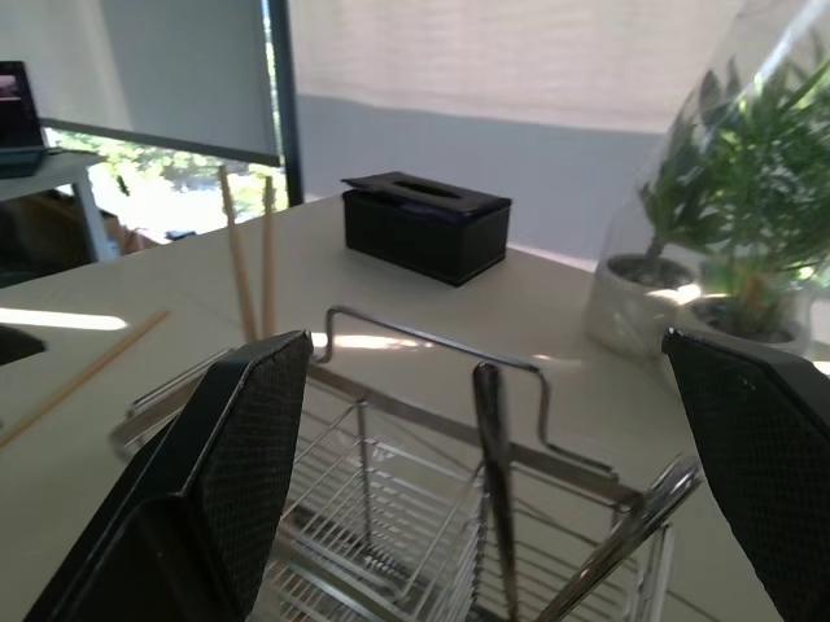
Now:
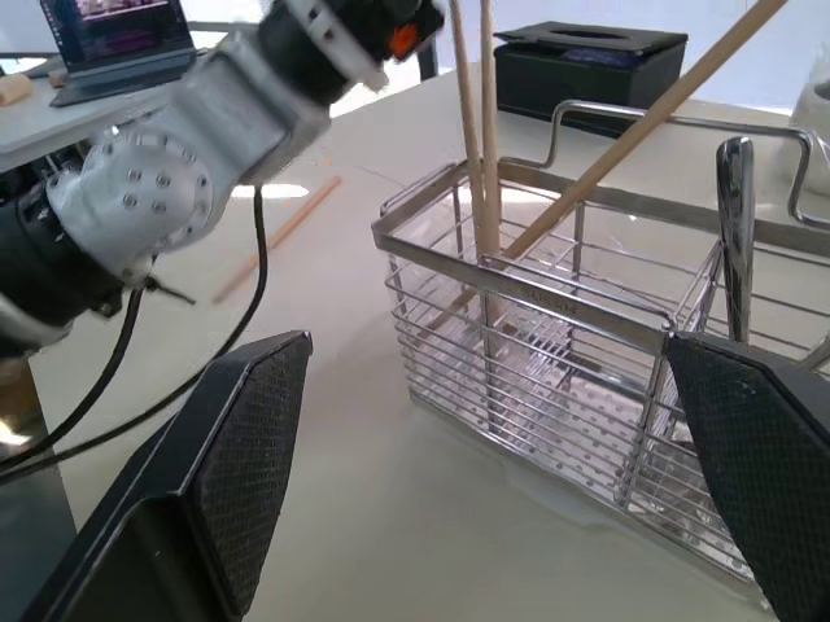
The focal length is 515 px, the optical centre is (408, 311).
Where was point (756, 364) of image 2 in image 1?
on the gripper
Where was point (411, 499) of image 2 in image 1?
out of view
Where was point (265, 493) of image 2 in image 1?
on the gripper
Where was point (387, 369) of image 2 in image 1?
hidden
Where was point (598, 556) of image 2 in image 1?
out of view
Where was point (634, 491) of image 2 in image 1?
out of view
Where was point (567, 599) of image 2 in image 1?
out of view
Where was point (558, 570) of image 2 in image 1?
out of view
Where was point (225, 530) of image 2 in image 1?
on the gripper
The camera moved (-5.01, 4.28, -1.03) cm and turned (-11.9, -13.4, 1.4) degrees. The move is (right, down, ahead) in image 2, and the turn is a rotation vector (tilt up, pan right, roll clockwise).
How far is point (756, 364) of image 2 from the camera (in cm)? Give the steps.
Same point in image 1: it moves with the camera, so can't triangulate
Depth by eye ≈ 7.6 cm
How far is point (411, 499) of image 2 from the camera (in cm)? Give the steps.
Same point in image 1: out of view, so can't triangulate
Depth by eye ≈ 29.0 cm
